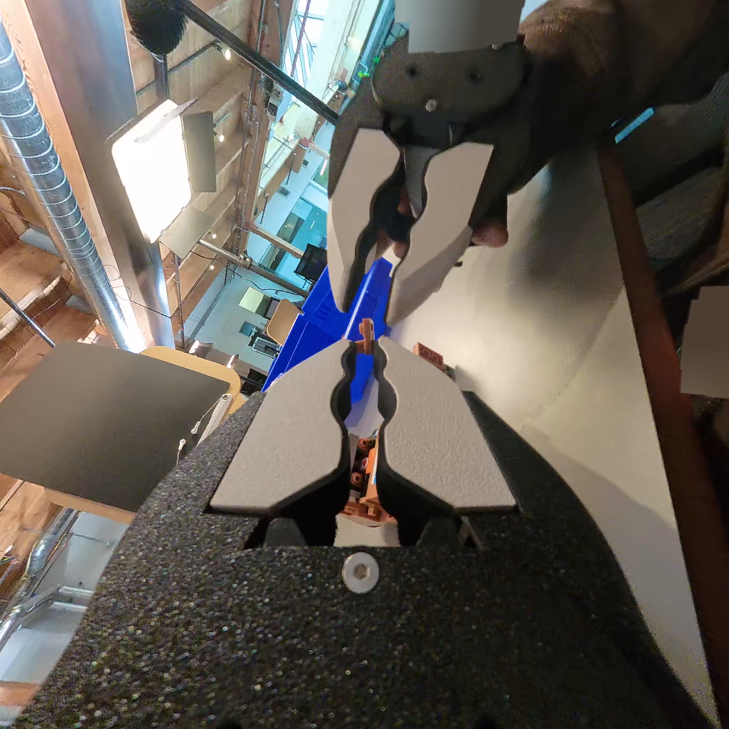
(1) is the spot at pixel <112, 146> behind the spot at pixel <31, 248> depth-wise
True or false?
Solution: false
(2) How far from the camera would you say the spot at pixel <310, 100> is? Report lengths in cm. Roughly is fine. Digits only.
Solution: 134
(3) How much distance separates the camera from the spot at pixel <503, 611>? Report lengths in cm. Roughly is fine. Digits only.
Solution: 5
(4) How far does the camera sit from the spot at pixel <347, 162>? Report lengths in cm. Roughly is fine. Digits only.
Solution: 15
